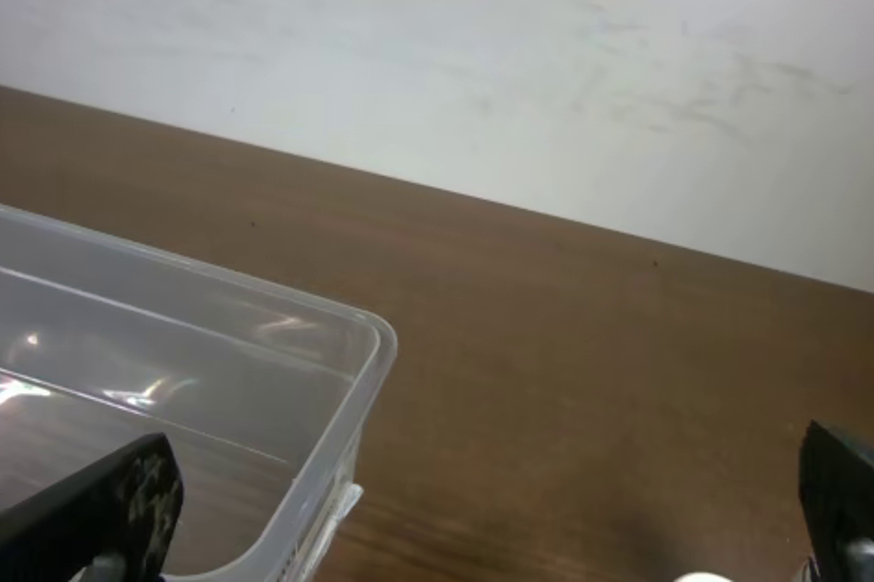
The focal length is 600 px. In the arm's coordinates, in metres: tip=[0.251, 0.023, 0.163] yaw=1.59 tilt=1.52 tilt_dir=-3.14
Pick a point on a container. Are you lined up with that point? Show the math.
Container: at (71, 340)
Spot straight below the gripper: below the picture
Offset right in the picture ≈ -0.176 m
Offset up in the picture ≈ 0.172 m
Picture right, in the arm's axes = (cos(yaw), sin(yaw)) = (cos(1.59), sin(1.59)) = (-0.019, 1.000)
Picture up, in the arm's axes = (-sin(yaw), cos(yaw)) = (-1.000, -0.019)
Move = offset right · picture right + offset up · picture up = -0.176 · (-0.019, 1.000) + 0.172 · (-1.000, -0.019) = (-0.169, -0.179) m
New position = tip + move = (0.251, 0.023) + (-0.169, -0.179) = (0.082, -0.156) m
Length of the move = √((-0.169)² + (-0.179)²) = 0.246 m
Lined up (within 0.02 m)? 0.246 ≥ 0.02, so no
